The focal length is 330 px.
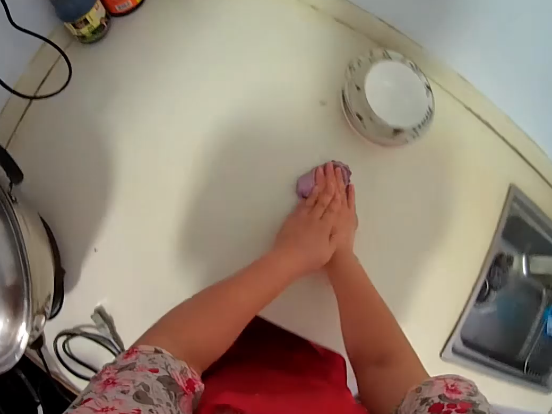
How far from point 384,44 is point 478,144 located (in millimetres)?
308

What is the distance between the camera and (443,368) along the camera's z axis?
0.582m

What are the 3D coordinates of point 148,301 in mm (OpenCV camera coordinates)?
(-227, 173, 541)

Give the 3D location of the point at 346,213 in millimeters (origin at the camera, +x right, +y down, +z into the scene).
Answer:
(120, 12, 545)

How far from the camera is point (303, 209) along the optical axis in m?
0.528

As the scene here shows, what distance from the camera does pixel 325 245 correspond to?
479 millimetres

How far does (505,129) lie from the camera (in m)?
0.616

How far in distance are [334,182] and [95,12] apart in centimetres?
53.7

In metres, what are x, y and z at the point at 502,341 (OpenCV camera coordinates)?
(0.727, 0.449, 0.801)

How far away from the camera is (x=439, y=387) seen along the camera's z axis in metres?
0.249

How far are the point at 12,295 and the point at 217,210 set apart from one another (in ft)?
1.234

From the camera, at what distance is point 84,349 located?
512mm

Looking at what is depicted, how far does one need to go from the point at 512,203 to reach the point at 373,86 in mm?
453

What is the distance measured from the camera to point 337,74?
59.7cm

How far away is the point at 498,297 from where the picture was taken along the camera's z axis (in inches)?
32.27

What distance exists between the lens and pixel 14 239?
323 mm
